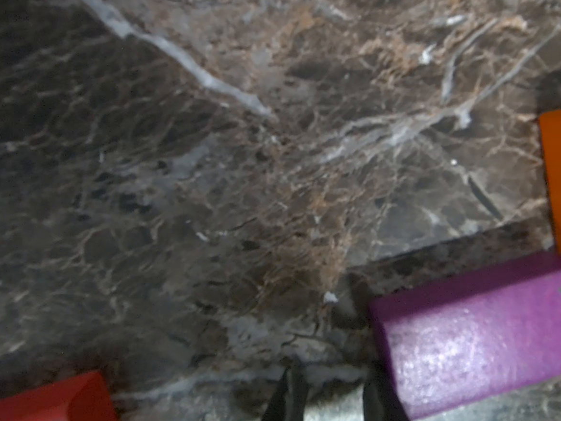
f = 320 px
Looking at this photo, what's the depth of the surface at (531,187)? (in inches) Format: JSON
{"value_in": 3.5}

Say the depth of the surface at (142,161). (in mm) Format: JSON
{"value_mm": 92}

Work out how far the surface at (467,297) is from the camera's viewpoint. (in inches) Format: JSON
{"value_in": 3.1}

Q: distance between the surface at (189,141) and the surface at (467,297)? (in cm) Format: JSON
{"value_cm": 8.4}

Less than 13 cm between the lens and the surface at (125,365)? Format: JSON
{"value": true}

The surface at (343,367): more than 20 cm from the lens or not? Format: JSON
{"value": false}

